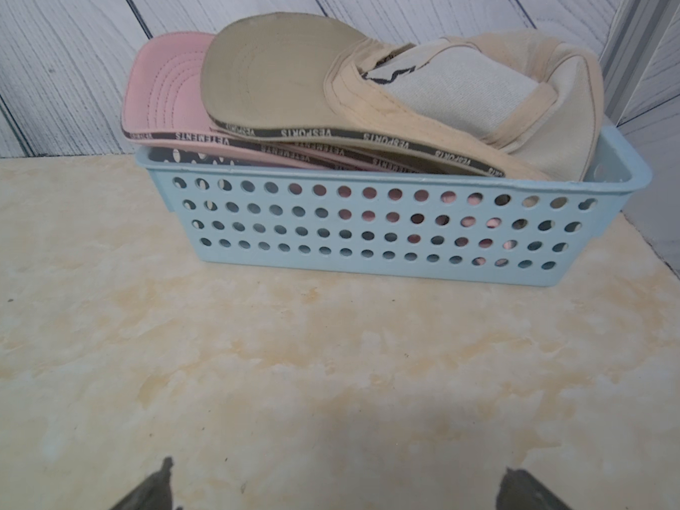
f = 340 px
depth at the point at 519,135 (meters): 0.200
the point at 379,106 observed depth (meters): 0.203
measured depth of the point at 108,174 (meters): 0.356
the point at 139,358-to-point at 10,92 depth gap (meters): 0.180
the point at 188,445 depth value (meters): 0.167
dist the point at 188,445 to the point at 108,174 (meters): 0.300
